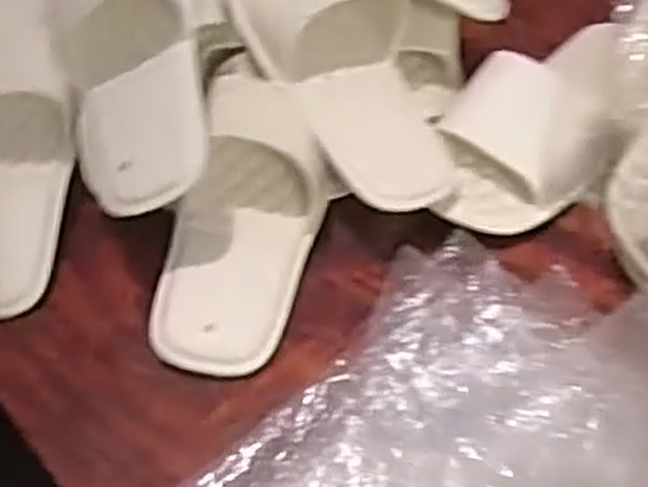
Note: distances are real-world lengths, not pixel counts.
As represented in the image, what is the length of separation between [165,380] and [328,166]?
0.575 feet

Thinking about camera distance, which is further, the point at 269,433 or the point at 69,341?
the point at 69,341

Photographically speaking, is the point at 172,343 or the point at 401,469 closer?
the point at 401,469

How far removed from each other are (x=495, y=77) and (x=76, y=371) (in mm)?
353

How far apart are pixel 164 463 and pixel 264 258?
14.9 centimetres

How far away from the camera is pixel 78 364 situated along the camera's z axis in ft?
1.840

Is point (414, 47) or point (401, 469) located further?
point (414, 47)

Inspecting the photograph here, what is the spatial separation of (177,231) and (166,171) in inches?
2.49

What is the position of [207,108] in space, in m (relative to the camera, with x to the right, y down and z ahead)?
(-0.076, -0.088, 0.593)

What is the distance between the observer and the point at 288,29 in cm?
61.3

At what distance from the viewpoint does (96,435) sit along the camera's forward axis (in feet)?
1.736

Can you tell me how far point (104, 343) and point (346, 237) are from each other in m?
0.178

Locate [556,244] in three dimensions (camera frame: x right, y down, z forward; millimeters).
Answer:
(153, 1, 605)

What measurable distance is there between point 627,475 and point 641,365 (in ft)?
0.209

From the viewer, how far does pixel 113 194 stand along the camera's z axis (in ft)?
1.842

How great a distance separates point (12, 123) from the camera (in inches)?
25.23

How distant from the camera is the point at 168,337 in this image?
0.563 meters

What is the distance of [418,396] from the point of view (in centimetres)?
51.2

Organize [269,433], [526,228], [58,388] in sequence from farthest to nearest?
[526,228], [58,388], [269,433]

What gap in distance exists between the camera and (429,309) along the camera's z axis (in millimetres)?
533

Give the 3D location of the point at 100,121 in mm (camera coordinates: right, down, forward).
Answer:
(-151, -82, 607)

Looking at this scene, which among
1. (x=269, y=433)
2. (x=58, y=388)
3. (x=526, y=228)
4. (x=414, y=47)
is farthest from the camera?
(x=414, y=47)

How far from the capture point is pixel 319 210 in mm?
606
